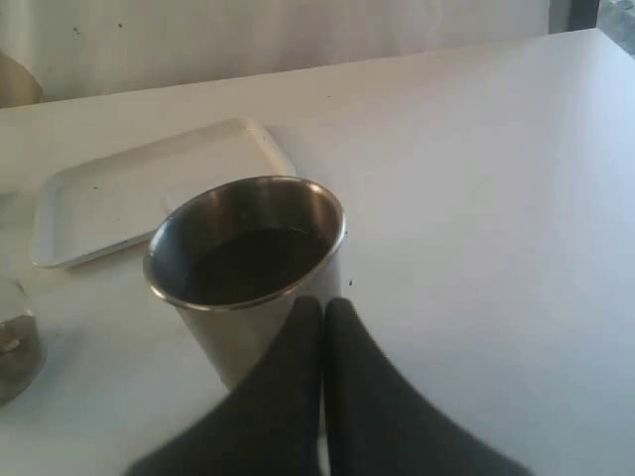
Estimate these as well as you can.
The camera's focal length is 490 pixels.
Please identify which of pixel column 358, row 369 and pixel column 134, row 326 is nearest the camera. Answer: Pixel column 358, row 369
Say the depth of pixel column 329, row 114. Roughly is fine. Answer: 586 mm
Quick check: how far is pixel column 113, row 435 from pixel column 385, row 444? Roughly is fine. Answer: 279 mm
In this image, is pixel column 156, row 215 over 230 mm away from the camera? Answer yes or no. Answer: Yes
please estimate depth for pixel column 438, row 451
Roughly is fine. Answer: 61 mm
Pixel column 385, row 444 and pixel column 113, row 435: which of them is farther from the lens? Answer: Pixel column 113, row 435
